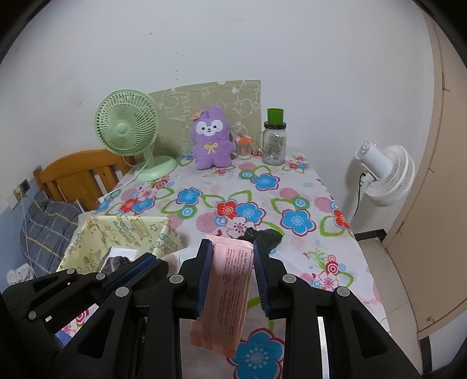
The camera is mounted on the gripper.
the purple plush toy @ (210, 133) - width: 0.127 m
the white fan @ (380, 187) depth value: 0.546 m
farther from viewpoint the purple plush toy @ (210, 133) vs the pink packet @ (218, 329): the purple plush toy
